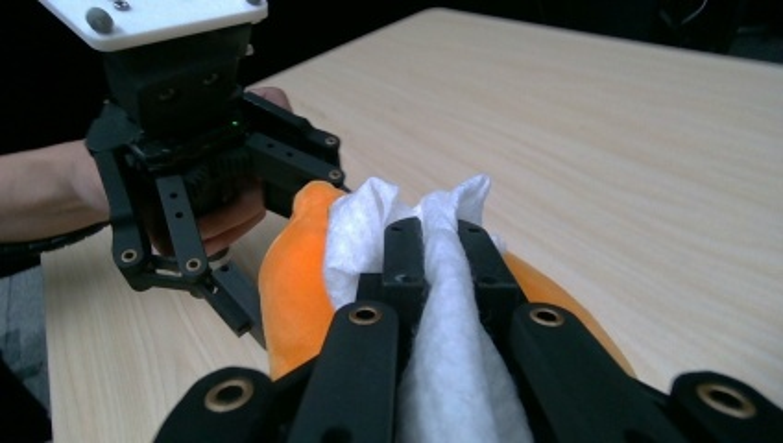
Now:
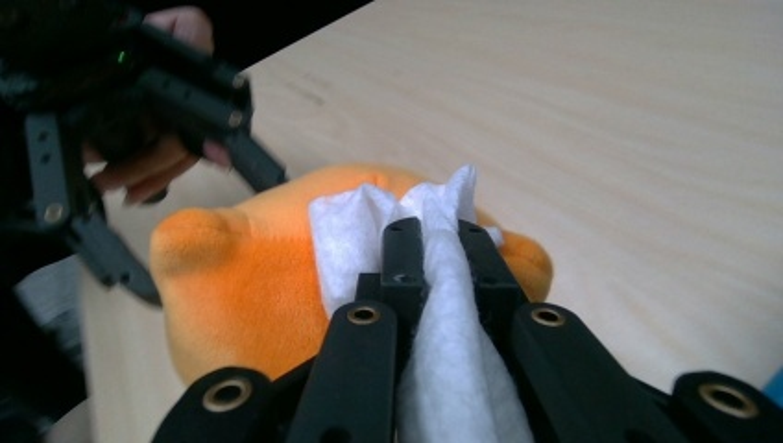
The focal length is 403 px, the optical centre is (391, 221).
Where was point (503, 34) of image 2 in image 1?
[499, 78]
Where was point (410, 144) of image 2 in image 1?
[410, 184]
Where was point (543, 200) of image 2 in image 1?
[547, 250]
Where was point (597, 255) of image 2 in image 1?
[604, 311]
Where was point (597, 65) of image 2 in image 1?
[592, 117]
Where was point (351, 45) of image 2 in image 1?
[347, 77]
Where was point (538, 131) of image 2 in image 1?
[538, 179]
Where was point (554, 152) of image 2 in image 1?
[555, 201]
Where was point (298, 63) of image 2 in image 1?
[292, 91]
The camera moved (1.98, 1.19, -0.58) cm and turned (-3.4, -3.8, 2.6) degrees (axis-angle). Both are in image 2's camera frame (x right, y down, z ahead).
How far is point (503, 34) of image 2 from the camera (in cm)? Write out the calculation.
In image 1: (499, 78)
Lens distortion: small
With the camera's turn undone = (499, 78) rotated by (3.4, 3.8, -2.6) degrees = (524, 42)
Shift in x = 524 − 503 = 21 px
Pixels from centre = 524 − 391 = 133 px
Depth = (focal length × move right − pixels from centre × move ahead) ÷ shift = (403 × 1.98 − 133 × (-0.58)) ÷ 21 = (797.94 − (-77.14)) ÷ 21 = 875.08 ÷ 21 = 41.7 cm
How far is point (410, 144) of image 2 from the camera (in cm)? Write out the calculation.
In image 1: (410, 184)
Lens distortion: small
With the camera's turn undone = (410, 184) rotated by (3.4, 3.8, -2.6) degrees = (435, 158)
Shift in x = 435 − 410 = 25 px
Pixels from centre = 435 − 391 = 44 px
Depth = (focal length × move right − pixels from centre × move ahead) ÷ shift = (403 × 1.98 − 44 × (-0.58)) ÷ 25 = (797.94 − (-25.52)) ÷ 25 = 823.46 ÷ 25 = 32.9 cm
